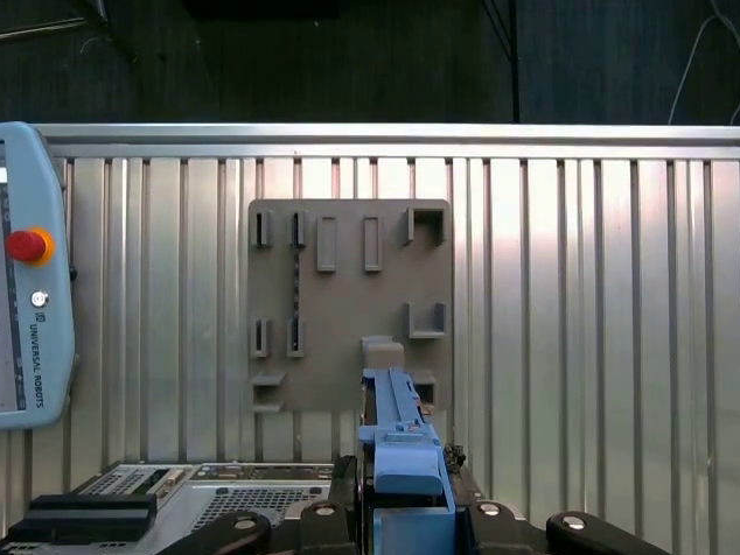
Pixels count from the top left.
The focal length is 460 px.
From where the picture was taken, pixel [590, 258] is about 19 inches away.
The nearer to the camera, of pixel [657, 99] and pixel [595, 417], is pixel [595, 417].
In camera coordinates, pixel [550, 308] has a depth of 19 inches.
